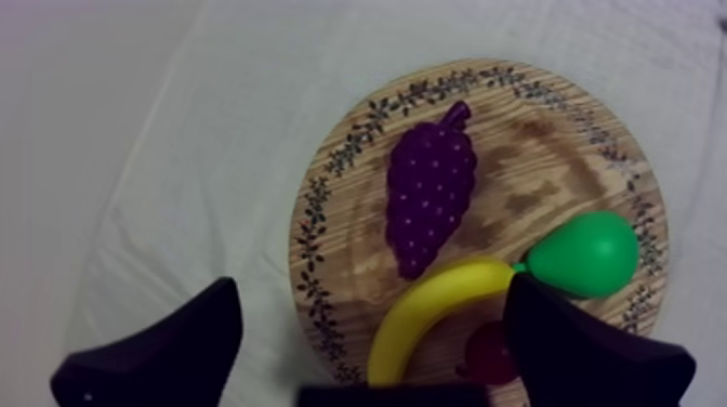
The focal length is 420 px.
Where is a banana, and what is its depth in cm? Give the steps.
Location: (475, 278)
Endpoints: (367, 366), (494, 257)
Span in pixels = sqrt((494 - 367)**2 + (366 - 257)**2) = 167 px
Real span ~ 12.8 cm
Distance = focal length * real span / span in pixels = 420 * 12.8 / 167 = 32.2 cm
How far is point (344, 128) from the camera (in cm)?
36.5
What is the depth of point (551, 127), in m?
0.322
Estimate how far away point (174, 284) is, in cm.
40.8
